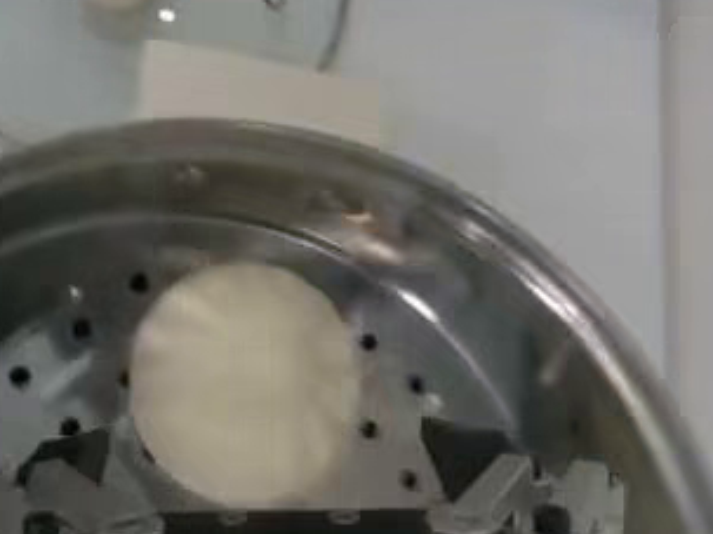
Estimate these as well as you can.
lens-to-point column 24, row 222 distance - 0.225 m.
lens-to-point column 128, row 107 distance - 0.420 m.
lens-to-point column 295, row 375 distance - 0.232 m.
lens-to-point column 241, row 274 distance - 0.237 m.
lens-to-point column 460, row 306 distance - 0.263 m.
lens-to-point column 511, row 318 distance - 0.256 m.
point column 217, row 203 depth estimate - 0.242 m.
